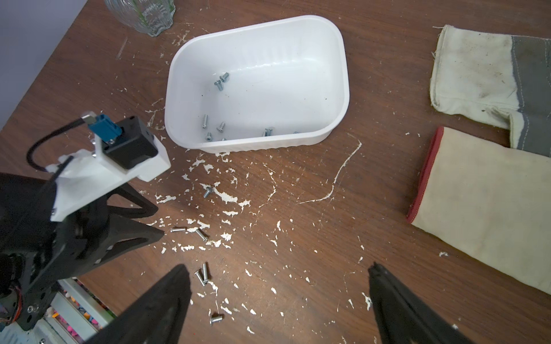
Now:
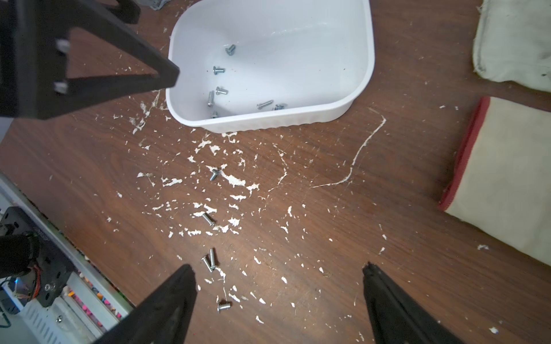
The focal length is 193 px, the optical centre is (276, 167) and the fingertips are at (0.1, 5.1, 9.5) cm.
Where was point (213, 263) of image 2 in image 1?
[206, 277]
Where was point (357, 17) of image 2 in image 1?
[335, 58]
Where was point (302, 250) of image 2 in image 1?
[290, 261]
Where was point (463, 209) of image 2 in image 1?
[425, 221]
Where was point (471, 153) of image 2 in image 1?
[430, 173]
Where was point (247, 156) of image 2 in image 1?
[239, 175]
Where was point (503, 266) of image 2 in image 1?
[459, 270]
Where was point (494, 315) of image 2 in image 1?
[454, 314]
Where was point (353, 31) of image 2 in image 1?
[332, 68]
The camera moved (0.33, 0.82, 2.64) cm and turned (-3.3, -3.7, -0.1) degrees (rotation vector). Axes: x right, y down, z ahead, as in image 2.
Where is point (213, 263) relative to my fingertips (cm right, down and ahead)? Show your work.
Match in image 1: (206, 277)
Lens distortion: small
With the camera's turn undone = (206, 277) rotated by (3.3, 3.7, 0.1) degrees = (221, 261)
Shift in x = 221 - 213 = 8 px, too small to triangulate
Depth by eye ≈ 25.8 cm
Right of the camera ≈ -8.4 cm
Down from the camera ≈ 12.0 cm
Offset = (right, down, depth) - fingertips = (-8.4, 12.0, 25.8) - (0.1, 5.1, 9.5) = (-8.5, 6.9, 16.3) cm
Would closing now pinch that exact spot? no
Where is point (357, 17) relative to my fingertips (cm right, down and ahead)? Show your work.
Match in image 1: (335, 58)
Lens distortion: small
With the camera's turn undone = (335, 58) rotated by (3.3, 3.7, 0.1) degrees = (352, 40)
Shift in y = 40 - 17 = 23 px
Pixels from centre = 40 - 167 = -127 px
Depth = (focal length × move down - pixels from centre × move ahead) / shift = (193 × 0.82 - (-127) × 2.64) / 23 = (158.26 - (-335.28)) / 23 = 493.54 / 23 = 21.5 cm
Right of the camera ≈ 8.9 cm
Down from the camera ≈ -15.6 cm
Offset = (right, down, depth) - fingertips = (8.9, -15.6, 21.5) - (0.1, 5.1, 9.5) = (8.8, -20.7, 12.0) cm
Would closing now pinch that exact spot? no
